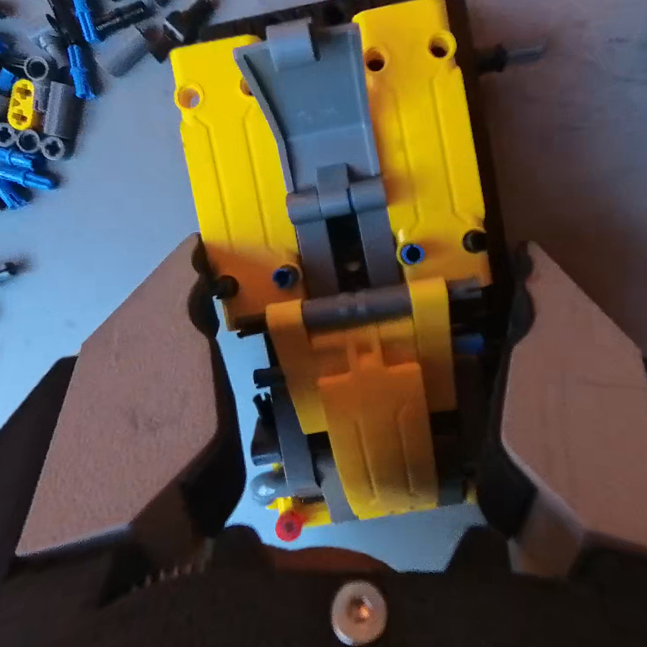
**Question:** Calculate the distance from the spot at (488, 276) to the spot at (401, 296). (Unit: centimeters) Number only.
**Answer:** 2.6

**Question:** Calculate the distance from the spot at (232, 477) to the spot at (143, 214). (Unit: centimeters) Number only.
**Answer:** 10.8

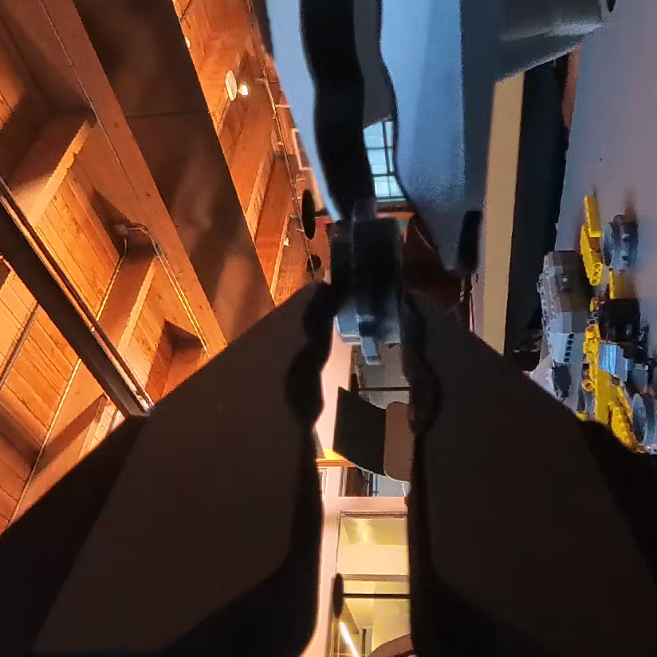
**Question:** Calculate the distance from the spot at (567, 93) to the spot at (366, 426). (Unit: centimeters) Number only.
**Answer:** 176.6

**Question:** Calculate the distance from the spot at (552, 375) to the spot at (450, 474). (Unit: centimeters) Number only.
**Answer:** 62.0

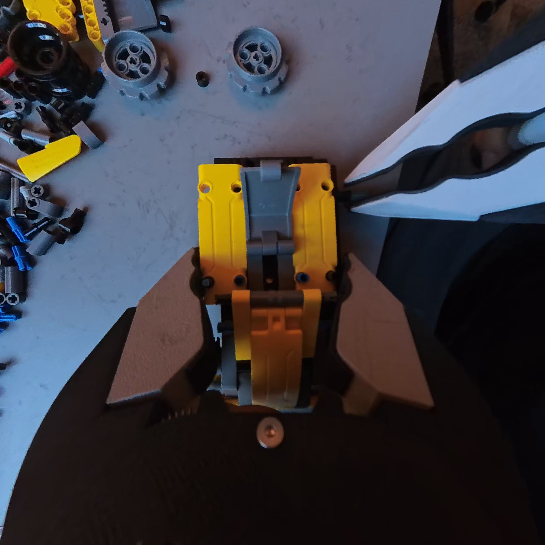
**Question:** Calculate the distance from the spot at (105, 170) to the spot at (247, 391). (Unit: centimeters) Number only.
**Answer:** 16.1

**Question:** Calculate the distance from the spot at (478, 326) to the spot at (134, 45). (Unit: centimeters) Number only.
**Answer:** 34.5

